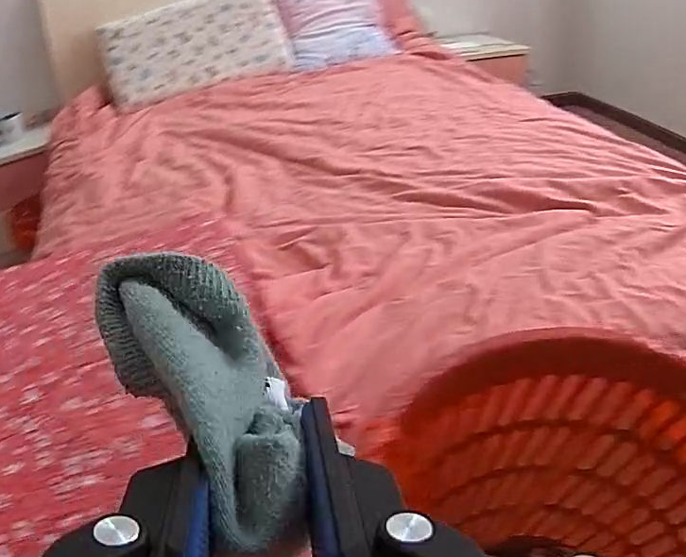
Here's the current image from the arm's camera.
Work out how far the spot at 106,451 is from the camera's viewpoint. 0.306 meters.
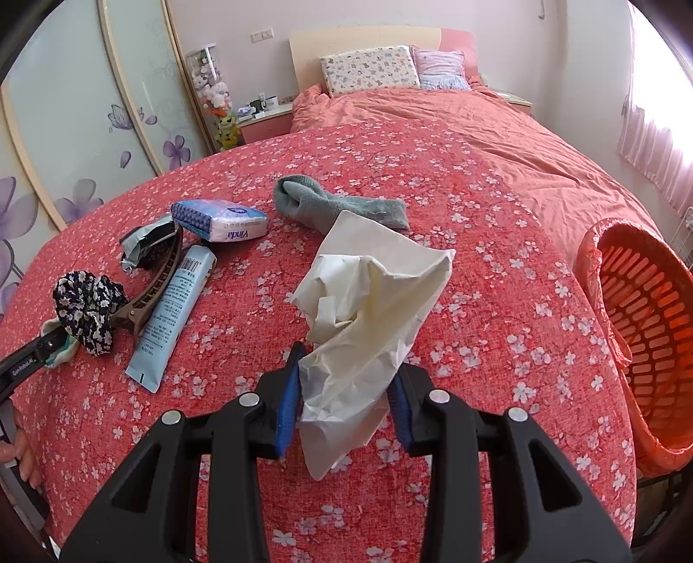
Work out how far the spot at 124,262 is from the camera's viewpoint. 0.141 meters.
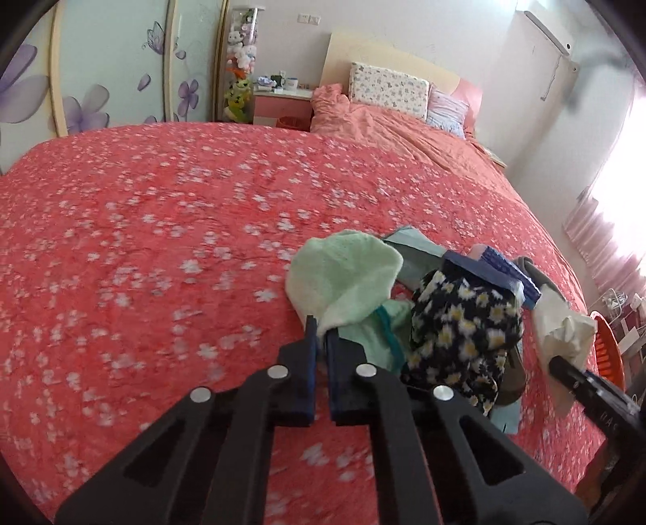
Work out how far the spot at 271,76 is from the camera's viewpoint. 1.470 meters.
